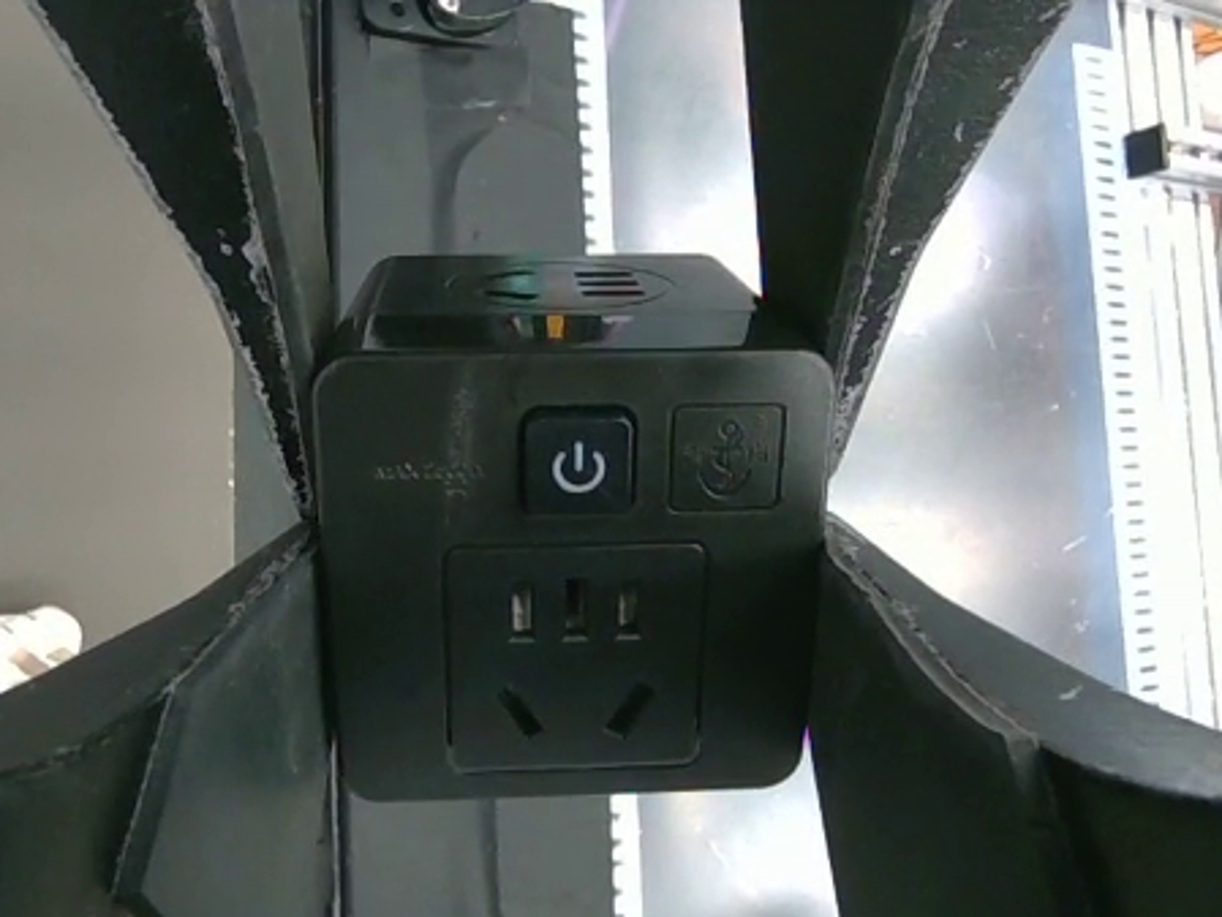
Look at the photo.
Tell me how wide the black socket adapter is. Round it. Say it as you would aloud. two inches
